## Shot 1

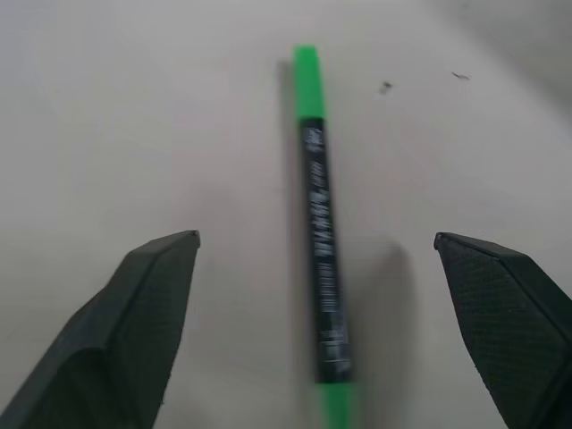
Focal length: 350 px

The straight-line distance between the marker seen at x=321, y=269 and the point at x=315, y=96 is 64 millimetres.
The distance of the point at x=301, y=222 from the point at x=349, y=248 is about 19 millimetres.
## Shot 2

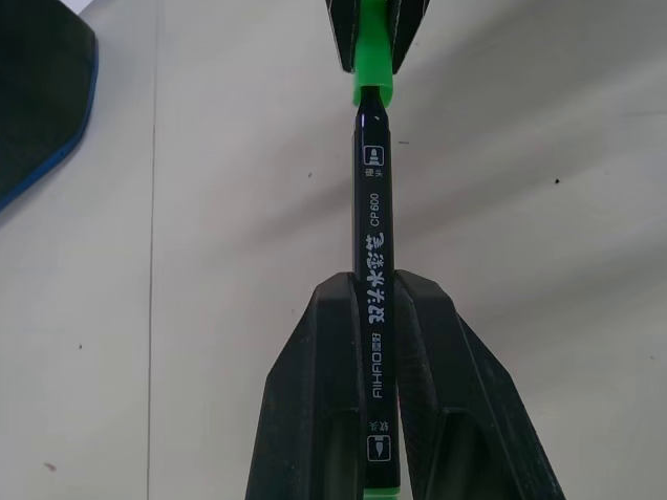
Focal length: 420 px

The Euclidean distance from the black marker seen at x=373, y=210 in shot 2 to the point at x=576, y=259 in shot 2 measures 86 millimetres.
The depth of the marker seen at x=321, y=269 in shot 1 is 113 millimetres.
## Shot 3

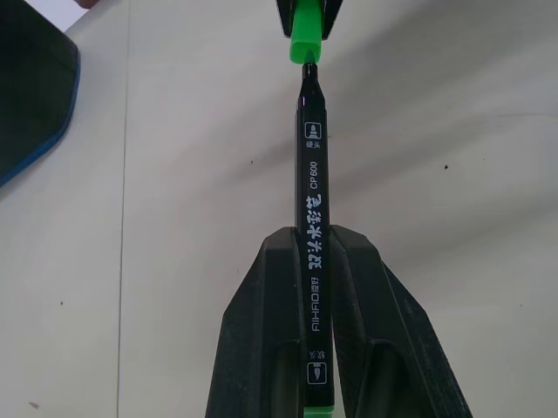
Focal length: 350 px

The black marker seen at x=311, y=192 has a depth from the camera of 96 millimetres.
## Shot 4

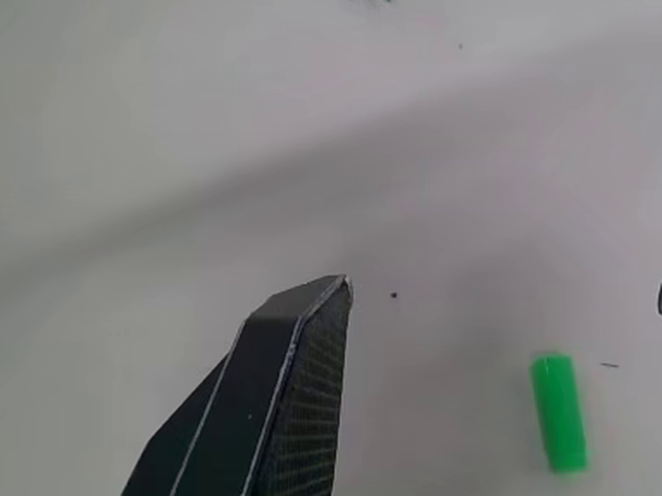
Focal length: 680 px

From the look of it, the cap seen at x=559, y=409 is 168 millimetres from the camera.
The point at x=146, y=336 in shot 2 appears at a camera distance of 253 millimetres.
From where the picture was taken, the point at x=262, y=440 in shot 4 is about 65 millimetres away.
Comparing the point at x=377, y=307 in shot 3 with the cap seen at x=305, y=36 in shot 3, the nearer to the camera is the point at x=377, y=307 in shot 3.
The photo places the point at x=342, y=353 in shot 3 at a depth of 76 millimetres.
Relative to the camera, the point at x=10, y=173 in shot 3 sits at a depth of 427 millimetres.
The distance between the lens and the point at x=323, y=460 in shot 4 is 81 millimetres.
